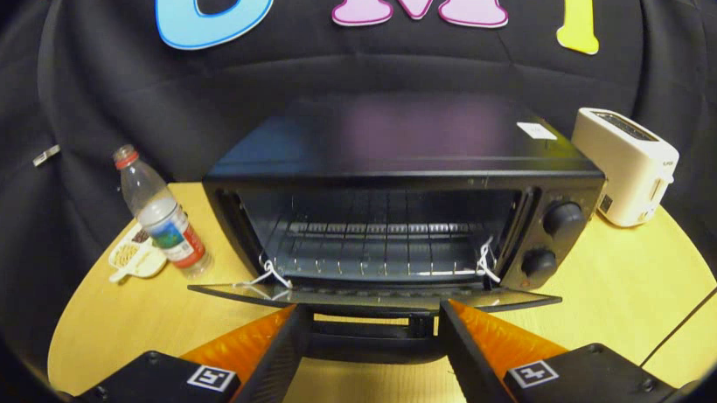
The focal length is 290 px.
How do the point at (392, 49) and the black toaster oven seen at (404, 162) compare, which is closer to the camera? black toaster oven seen at (404, 162)
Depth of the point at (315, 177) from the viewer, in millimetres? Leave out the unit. 191
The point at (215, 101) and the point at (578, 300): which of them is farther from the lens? point at (215, 101)
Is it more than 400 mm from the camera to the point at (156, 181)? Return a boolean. False
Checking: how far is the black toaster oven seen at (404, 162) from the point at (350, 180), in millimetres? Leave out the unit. 41
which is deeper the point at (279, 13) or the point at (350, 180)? point at (279, 13)
